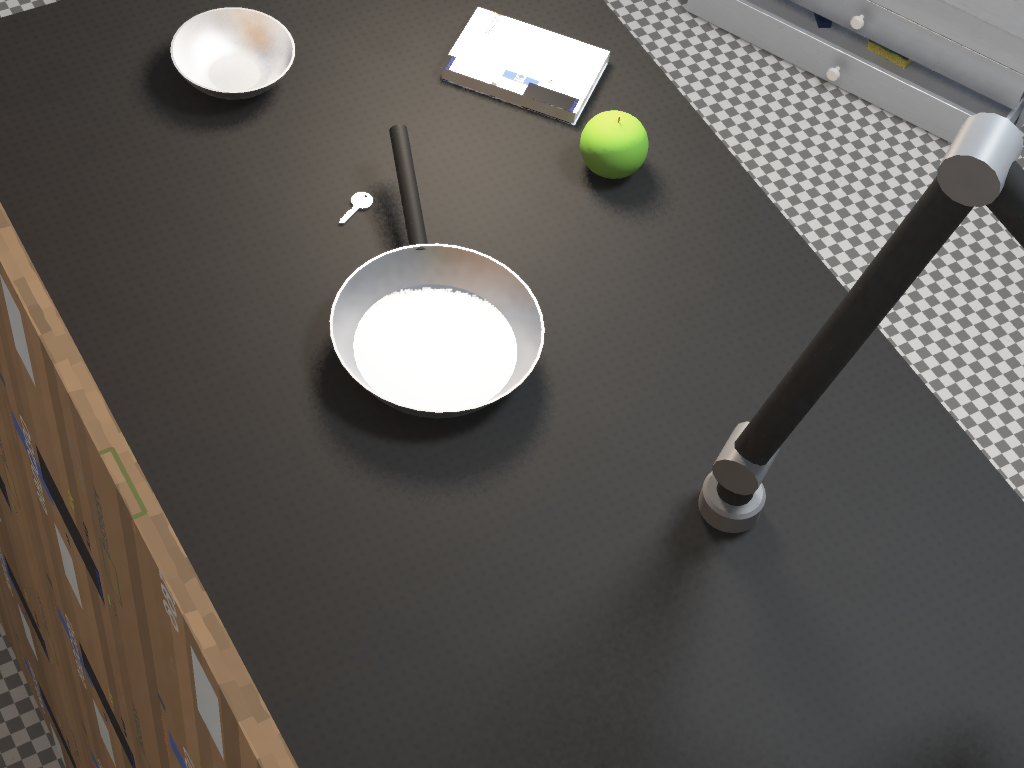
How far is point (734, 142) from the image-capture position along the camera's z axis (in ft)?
11.689

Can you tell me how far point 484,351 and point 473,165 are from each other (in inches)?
11.52

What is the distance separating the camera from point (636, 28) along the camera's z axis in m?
3.738

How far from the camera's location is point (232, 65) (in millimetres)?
2258

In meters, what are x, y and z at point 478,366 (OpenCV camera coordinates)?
(-0.038, -0.020, 2.008)

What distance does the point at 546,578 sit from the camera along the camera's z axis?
1.856 metres

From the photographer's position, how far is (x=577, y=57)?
2.298 meters

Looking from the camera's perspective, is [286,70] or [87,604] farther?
[286,70]

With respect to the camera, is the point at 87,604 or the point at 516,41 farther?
the point at 516,41

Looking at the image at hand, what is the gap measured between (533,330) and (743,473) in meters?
0.321

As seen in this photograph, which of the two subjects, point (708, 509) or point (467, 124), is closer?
point (708, 509)

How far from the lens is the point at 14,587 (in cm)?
227.8

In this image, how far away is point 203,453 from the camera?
1910 millimetres

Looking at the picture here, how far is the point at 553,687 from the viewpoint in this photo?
1.782 m

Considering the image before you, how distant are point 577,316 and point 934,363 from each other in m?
1.389

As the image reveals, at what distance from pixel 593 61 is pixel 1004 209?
0.964 meters

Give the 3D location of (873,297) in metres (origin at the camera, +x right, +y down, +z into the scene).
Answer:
(0.318, -0.076, 1.565)
